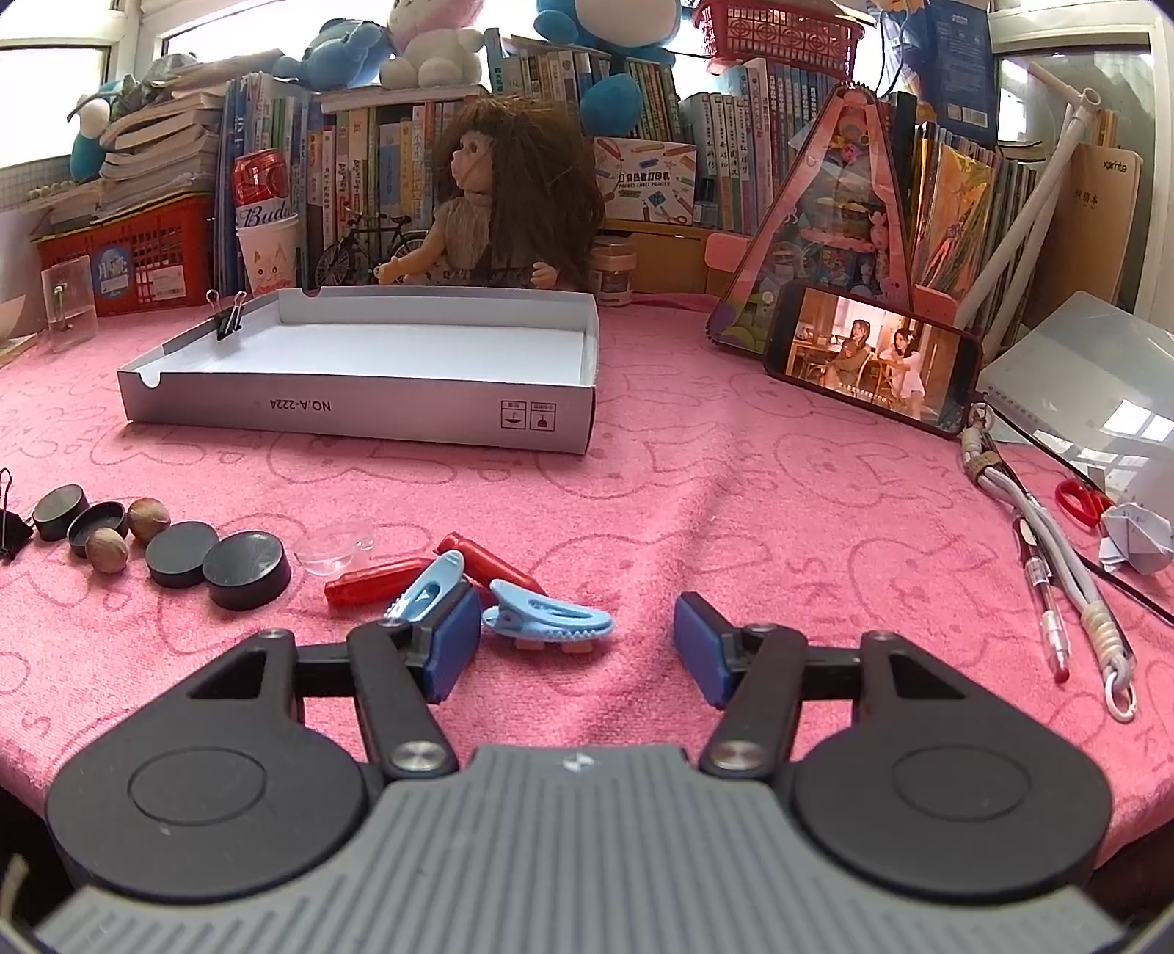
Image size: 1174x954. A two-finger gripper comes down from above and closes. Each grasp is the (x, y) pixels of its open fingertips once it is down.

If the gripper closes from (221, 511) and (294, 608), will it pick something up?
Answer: Yes

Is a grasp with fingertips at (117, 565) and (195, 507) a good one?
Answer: No

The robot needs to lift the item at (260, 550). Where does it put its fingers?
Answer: [[161, 608], [236, 522]]

